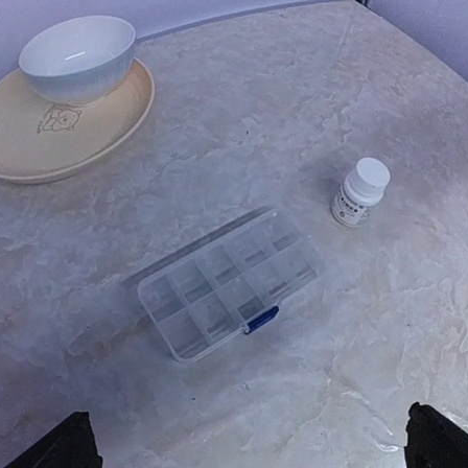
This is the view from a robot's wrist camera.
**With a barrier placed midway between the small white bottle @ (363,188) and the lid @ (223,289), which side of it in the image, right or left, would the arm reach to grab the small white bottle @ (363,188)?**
Right

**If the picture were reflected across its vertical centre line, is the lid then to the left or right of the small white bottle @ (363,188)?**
Right

